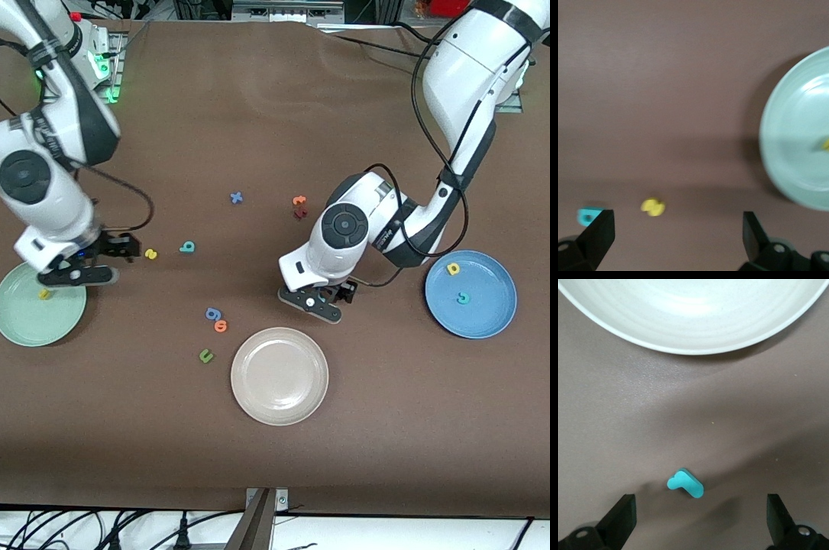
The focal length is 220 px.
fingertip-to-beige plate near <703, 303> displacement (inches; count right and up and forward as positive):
(0.1, 5.5, 0.2)
